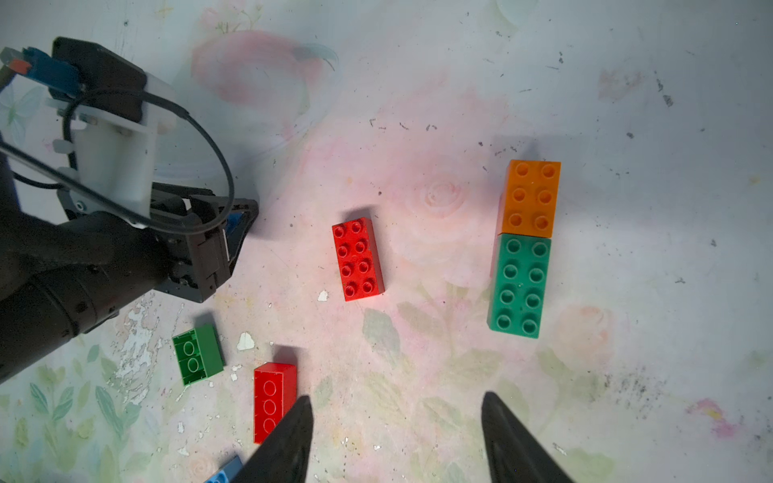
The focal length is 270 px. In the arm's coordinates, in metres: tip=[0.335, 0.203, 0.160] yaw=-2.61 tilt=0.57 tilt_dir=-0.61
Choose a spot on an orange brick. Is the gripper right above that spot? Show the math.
Orange brick: pixel (532, 196)
Where the gripper would land: (435, 322)
Error right in the image ≈ 0.070 m
Error up in the image ≈ 0.091 m
Image right, in the arm's axes = (cos(yaw), sin(yaw)) = (cos(-2.61), sin(-2.61)) = (-0.862, -0.507)
Image up, in the arm's axes = (-sin(yaw), cos(yaw)) = (0.507, -0.862)
Move = error right · image right + error up · image up = 0.070 · (-0.862, -0.507) + 0.091 · (0.507, -0.862) = (-0.014, -0.114) m
Goal = tip + move = (0.335, 0.203) + (-0.014, -0.114) = (0.321, 0.089) m
Length of the move = √((-0.014)² + (-0.114)²) = 0.115 m
Lined up (within 0.02 m)? 0.115 ≥ 0.02, so no
